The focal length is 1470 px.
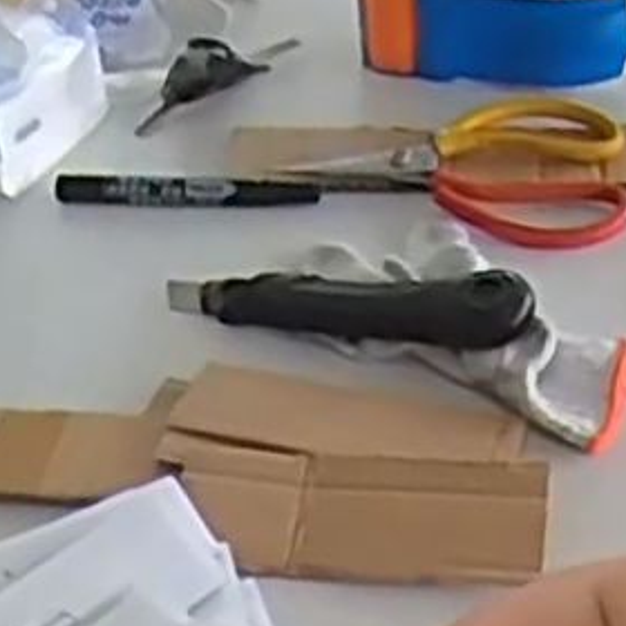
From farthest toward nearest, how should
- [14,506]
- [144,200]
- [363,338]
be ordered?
[144,200]
[363,338]
[14,506]

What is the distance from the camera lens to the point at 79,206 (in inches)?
29.19

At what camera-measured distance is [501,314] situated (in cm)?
61.5

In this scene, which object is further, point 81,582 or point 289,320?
point 289,320

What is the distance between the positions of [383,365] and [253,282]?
75mm

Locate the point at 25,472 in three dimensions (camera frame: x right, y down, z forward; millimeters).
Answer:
(-111, 62, 593)

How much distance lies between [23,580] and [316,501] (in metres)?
0.109

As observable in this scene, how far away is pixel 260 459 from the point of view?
583 millimetres

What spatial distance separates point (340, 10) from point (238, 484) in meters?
0.372

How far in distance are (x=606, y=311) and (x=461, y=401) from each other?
0.078m

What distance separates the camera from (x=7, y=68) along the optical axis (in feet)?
2.421

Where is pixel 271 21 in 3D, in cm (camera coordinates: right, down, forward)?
(-2.5, -17.6, 89.0)

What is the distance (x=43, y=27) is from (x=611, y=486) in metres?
0.383

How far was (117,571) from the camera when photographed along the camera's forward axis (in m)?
0.530

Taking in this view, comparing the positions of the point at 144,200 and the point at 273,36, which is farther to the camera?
the point at 273,36

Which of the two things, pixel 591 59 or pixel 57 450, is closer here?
pixel 57 450

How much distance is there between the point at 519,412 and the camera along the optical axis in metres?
0.601

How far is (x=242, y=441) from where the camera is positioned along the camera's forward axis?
1.944ft

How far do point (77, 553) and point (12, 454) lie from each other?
78 millimetres

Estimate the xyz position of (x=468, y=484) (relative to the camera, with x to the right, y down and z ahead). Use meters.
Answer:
(0.059, 0.065, 0.563)

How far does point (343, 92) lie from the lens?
83.0 cm

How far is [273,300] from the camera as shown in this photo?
65.8 centimetres

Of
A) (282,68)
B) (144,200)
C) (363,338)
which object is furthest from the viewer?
(282,68)
